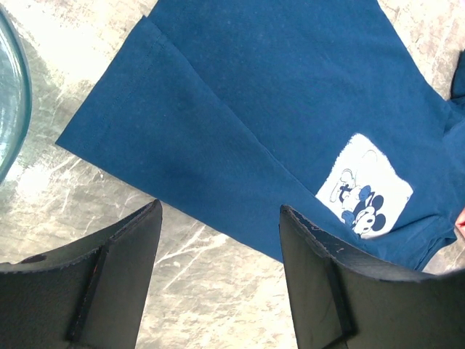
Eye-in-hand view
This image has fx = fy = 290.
[INFO] the blue cloth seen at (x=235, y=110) along-axis offset from the jaw tips: 6 inches
